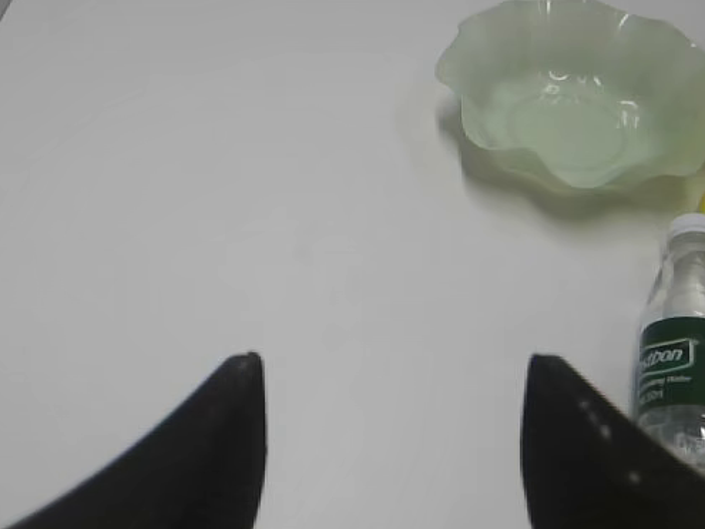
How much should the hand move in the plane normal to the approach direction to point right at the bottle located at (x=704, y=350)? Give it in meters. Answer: 0.157 meters right, 0.110 meters down
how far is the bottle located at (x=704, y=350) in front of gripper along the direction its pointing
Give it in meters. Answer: approximately 0.203 meters
